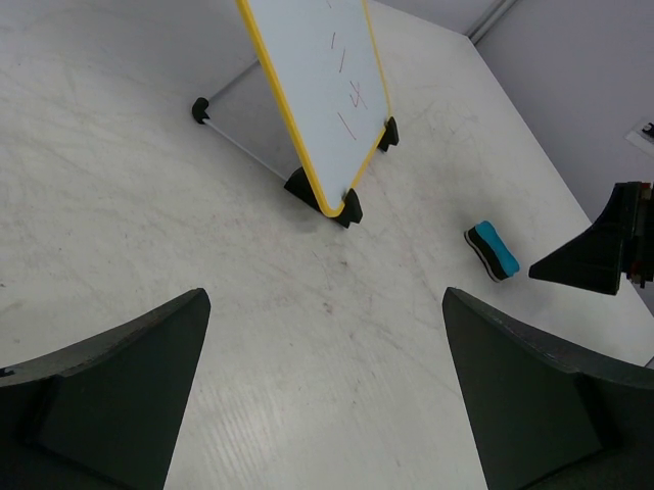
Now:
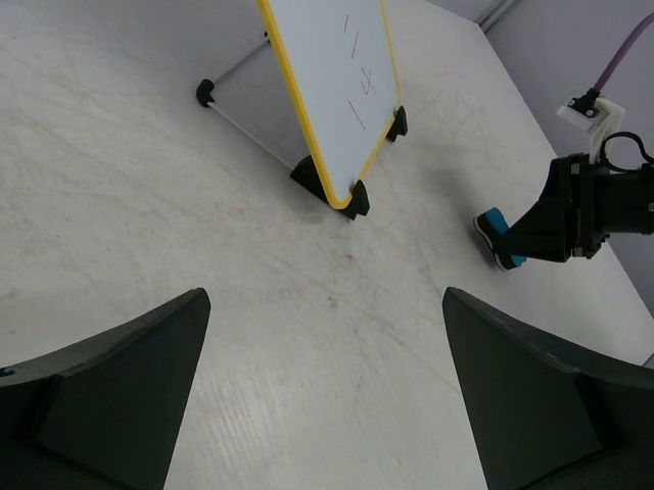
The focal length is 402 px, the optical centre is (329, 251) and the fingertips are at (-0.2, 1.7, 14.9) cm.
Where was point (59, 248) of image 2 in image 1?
[62, 260]
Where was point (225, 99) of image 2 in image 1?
[219, 116]
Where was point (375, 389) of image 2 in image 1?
[372, 392]
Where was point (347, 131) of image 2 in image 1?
[338, 141]
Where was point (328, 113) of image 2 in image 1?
[318, 125]
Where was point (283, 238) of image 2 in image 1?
[278, 247]
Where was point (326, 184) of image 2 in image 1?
[318, 192]
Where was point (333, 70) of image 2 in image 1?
[321, 84]
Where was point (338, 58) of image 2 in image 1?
[326, 72]
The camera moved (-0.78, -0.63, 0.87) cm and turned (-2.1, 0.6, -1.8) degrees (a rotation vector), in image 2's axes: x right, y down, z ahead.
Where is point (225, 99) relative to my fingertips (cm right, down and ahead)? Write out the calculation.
In image 1: (219, 116)
Lens distortion: small
With the camera's turn undone = (219, 116) rotated by (2.1, -0.6, 1.8) degrees = (218, 95)
Disparity in x = 218 - 225 = -7 px, too small to triangulate
Depth ≈ 35.0 cm
Right of the camera = (x - centre x) × depth / focal length = (225 - 329) × 35.0 / 402 = -9.1 cm
Down from the camera = (y - centre y) × depth / focal length = (99 - 251) × 35.0 / 402 = -13.2 cm
Offset = (right, down, depth) - fingertips = (-9.1, -13.2, 35.0) - (-0.2, 1.7, 14.9) = (-8.9, -14.9, 20.1) cm
Between the fingers? no
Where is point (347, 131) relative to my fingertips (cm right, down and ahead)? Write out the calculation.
In image 1: (338, 141)
Lens distortion: small
With the camera's turn undone = (338, 141) rotated by (2.1, -0.6, 1.8) degrees = (338, 125)
Disparity in x = 338 - 347 = -9 px, too small to triangulate
Depth ≈ 33.5 cm
Right of the camera = (x - centre x) × depth / focal length = (347 - 329) × 33.5 / 402 = 1.5 cm
Down from the camera = (y - centre y) × depth / focal length = (131 - 251) × 33.5 / 402 = -10.0 cm
Offset = (right, down, depth) - fingertips = (1.5, -10.0, 33.5) - (-0.2, 1.7, 14.9) = (1.7, -11.7, 18.6) cm
Between the fingers? no
